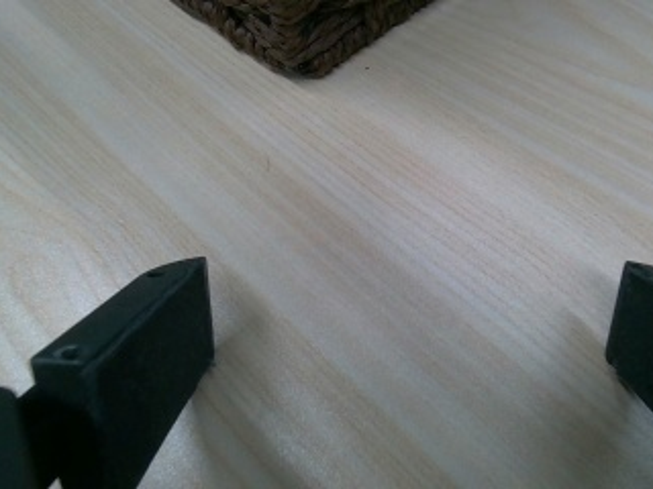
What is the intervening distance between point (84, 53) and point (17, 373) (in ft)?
0.342

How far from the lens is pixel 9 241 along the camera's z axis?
0.120m

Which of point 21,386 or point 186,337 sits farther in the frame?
point 21,386

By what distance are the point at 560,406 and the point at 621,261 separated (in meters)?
0.040

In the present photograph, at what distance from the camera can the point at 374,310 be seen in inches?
4.04

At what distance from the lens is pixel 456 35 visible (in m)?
0.145

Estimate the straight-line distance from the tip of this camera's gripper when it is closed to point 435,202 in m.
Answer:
0.021

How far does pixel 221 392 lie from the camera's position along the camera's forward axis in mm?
97

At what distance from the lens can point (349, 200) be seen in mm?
117

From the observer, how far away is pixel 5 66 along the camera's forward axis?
0.151m

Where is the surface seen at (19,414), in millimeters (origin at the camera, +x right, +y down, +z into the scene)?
(-35, 19, 53)

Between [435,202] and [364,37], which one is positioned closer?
[435,202]

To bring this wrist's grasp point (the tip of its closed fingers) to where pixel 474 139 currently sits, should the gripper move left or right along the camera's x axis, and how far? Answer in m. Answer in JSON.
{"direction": "right", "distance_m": 0.024}

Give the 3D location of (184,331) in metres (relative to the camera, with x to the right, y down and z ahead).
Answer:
(-0.023, 0.015, 0.076)

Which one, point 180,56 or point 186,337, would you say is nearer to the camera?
point 186,337

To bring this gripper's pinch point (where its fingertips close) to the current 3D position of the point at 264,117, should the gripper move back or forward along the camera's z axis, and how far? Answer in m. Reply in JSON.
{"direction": "forward", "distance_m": 0.022}

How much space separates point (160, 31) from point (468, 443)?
0.157m

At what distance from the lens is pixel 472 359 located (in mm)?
95

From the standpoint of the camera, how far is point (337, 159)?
4.88 inches

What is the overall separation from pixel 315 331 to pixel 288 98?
0.241ft

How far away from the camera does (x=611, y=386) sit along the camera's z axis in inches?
3.53

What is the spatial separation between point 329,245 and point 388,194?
0.85 inches

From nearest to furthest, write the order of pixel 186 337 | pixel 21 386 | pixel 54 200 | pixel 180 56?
pixel 186 337
pixel 21 386
pixel 54 200
pixel 180 56

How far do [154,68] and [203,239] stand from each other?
0.223 ft

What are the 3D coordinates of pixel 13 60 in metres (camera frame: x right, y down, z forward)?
(-0.101, -0.060, 0.153)

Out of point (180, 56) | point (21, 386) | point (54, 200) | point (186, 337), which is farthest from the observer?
point (180, 56)

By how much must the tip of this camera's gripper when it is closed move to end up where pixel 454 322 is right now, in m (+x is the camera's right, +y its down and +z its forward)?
(0.011, 0.011, -0.012)
